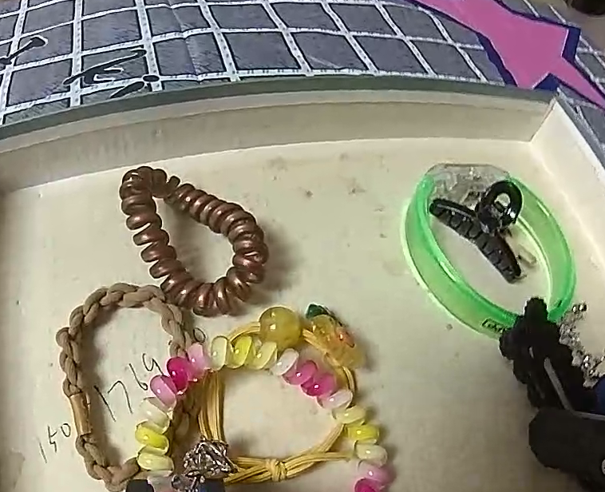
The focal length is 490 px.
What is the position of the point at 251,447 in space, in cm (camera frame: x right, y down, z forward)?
(-1.4, 5.8, 13.4)

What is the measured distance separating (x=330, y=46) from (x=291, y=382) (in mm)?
205

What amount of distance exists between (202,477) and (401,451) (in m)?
0.063

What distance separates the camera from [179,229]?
0.174m

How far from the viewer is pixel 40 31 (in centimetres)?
25.7

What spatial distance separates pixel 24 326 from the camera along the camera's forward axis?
0.468 ft

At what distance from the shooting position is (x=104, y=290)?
15.1 cm

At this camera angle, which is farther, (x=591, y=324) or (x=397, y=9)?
(x=397, y=9)

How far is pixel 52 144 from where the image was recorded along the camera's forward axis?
0.169 m

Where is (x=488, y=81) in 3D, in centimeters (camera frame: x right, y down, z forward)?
(12.2, -10.9, 28.9)

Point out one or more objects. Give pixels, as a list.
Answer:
- coiled hair ties [253,414]

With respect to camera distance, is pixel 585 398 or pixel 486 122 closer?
pixel 585 398

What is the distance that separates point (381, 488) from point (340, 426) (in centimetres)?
2.3

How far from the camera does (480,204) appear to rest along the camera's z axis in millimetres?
191

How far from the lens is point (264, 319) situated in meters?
0.148

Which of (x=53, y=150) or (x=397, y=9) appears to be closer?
(x=53, y=150)

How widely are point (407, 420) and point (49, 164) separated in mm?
161

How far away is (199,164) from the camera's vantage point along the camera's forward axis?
0.196 metres
